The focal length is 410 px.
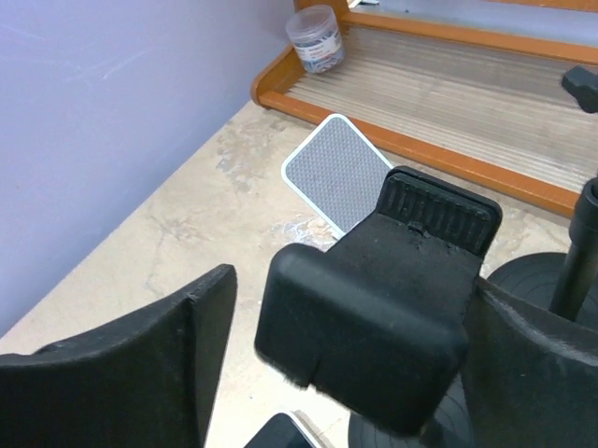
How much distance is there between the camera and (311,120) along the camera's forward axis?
0.468 m

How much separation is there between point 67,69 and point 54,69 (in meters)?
0.011

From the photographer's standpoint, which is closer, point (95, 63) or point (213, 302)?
point (213, 302)

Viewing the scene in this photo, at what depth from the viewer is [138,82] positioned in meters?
0.468

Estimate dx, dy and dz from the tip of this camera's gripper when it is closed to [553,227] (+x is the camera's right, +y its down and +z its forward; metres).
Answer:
(0.188, -0.015, 0.154)

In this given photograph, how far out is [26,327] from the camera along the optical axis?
46.8 centimetres

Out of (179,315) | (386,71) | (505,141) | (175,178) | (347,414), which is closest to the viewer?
(179,315)

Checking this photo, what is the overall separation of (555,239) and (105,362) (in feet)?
1.065

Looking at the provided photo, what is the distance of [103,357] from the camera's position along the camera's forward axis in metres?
0.073

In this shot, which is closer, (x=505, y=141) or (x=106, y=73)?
(x=505, y=141)

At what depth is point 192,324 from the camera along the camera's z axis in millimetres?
111

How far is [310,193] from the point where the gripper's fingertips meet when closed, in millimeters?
135

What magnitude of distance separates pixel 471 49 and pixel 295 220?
11.20 inches

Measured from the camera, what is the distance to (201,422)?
11.8 centimetres

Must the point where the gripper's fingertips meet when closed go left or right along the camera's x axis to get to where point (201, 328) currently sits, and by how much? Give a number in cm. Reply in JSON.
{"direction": "left", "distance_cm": 4.2}

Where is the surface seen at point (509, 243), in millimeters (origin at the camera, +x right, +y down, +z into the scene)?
(170, 15, 310)

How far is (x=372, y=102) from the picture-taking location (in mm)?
460

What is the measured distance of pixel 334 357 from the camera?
0.077 meters

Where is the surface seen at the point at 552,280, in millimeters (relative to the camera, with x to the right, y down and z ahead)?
(178, 40, 266)

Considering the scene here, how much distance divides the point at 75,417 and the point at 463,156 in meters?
0.351

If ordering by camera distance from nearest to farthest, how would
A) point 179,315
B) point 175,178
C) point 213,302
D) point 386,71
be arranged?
point 179,315, point 213,302, point 386,71, point 175,178

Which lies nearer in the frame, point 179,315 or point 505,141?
point 179,315

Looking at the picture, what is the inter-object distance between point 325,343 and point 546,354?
4.2cm

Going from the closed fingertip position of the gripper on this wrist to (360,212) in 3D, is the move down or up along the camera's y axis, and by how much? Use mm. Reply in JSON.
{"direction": "up", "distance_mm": 26}

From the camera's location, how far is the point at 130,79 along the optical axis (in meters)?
0.463

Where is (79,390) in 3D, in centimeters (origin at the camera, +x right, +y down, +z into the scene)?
(-3.4, 2.6, 6.6)
